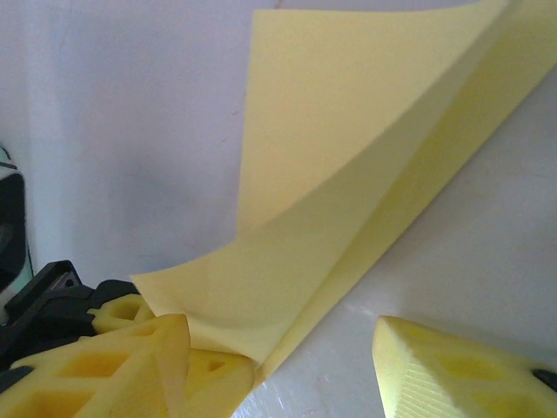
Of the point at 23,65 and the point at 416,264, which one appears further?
the point at 23,65

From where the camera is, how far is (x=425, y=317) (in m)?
0.09

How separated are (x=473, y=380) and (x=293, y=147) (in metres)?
0.08

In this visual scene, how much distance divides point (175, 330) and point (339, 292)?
0.170ft

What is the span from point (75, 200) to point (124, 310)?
0.526 ft

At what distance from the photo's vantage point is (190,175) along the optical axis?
0.15 m

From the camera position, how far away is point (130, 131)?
0.18 metres

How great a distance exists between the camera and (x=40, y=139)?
0.29m

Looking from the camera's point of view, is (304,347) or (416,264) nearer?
(416,264)

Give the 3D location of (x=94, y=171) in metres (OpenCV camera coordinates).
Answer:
(-0.121, -0.025, 0.225)

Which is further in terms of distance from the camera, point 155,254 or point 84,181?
point 84,181

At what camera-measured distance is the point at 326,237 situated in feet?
0.35

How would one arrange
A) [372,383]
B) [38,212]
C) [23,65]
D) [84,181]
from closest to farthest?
[372,383]
[84,181]
[23,65]
[38,212]

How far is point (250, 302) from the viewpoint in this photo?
11.8cm

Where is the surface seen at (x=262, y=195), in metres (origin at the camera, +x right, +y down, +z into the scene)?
(-0.005, -0.005, 0.125)

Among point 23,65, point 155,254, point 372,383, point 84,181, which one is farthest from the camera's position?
point 23,65

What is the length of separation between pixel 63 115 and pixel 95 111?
0.06 metres

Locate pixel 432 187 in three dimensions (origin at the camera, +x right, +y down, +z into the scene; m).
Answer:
(0.039, -0.005, 0.085)

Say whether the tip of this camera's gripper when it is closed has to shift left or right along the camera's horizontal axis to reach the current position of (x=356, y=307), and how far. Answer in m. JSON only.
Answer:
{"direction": "right", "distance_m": 0.024}

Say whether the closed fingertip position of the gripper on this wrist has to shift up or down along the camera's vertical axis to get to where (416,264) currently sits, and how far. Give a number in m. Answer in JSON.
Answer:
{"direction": "up", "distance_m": 0.019}

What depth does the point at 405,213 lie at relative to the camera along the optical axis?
9.1 centimetres

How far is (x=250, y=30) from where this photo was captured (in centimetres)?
11.5

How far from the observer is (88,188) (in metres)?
0.24

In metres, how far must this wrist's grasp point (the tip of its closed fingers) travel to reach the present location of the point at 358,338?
0.03

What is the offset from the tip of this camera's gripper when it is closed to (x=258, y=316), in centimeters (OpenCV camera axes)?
(-0.8, 0.4, 2.6)

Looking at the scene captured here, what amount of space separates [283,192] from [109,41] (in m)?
0.14

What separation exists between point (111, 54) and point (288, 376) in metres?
0.18
